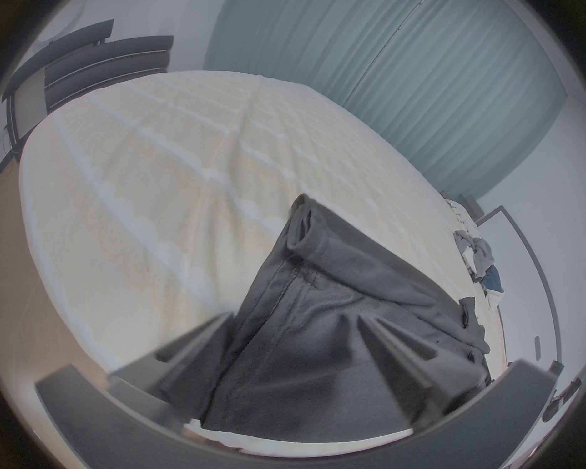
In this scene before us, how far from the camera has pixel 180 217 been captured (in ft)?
0.338

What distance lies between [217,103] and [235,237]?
265 mm

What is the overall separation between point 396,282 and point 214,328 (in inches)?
6.87

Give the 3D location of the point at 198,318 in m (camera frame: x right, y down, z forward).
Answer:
(-0.054, 0.048, 0.078)

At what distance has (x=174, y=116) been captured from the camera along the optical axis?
0.158 meters

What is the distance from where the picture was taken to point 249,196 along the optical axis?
14.3cm

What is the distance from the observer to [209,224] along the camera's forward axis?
0.110 metres

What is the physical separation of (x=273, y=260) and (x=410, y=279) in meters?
0.174

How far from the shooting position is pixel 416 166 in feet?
4.116

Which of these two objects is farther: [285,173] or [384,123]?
[384,123]

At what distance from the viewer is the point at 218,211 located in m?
0.119

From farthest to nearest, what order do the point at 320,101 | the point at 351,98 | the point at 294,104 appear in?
the point at 351,98 > the point at 320,101 > the point at 294,104

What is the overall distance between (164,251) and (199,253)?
23 millimetres

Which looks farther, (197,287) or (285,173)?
(285,173)

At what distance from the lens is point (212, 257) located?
3.94 inches

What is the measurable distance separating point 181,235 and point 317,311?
0.114 m

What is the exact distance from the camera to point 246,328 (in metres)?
0.092

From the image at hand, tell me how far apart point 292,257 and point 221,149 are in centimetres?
13.9

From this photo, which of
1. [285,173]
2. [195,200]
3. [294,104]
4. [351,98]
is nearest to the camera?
[195,200]

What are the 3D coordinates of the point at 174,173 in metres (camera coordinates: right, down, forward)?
(-0.104, -0.053, 0.118)

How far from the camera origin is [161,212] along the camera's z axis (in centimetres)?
9.8

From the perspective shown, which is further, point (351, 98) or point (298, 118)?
point (351, 98)

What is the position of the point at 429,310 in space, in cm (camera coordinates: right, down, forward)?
(19.0, 10.6, 17.1)
